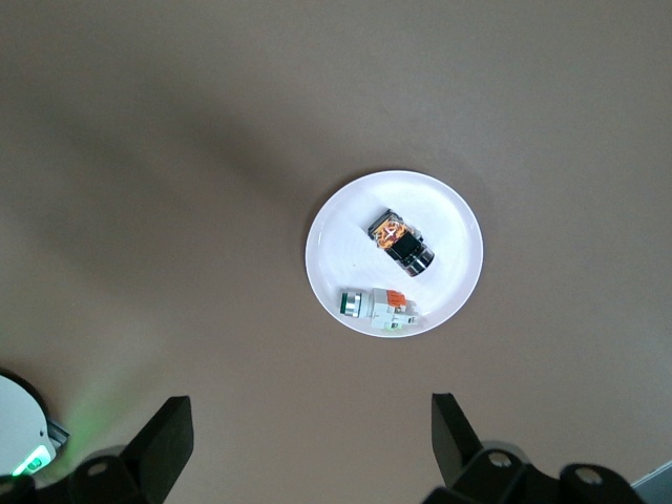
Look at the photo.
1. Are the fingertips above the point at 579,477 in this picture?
Yes.
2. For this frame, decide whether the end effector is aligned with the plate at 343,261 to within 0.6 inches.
no
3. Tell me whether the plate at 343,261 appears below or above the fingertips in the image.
Above.
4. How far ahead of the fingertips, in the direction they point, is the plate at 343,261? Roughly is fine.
About 28 centimetres.
